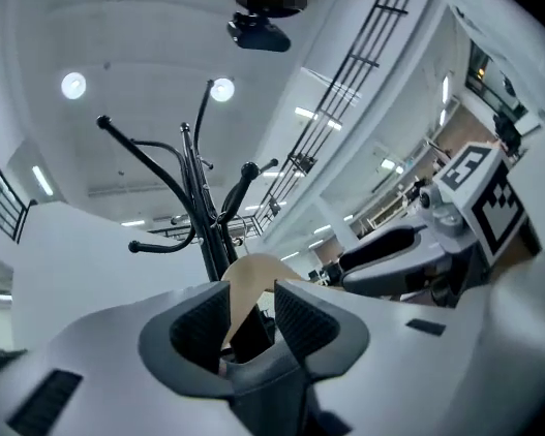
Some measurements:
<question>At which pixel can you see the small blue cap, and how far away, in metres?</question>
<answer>Not in view</answer>
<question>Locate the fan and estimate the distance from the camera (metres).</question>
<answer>No fan in this image</answer>
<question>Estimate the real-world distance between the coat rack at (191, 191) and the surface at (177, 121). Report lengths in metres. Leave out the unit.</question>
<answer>4.67</answer>
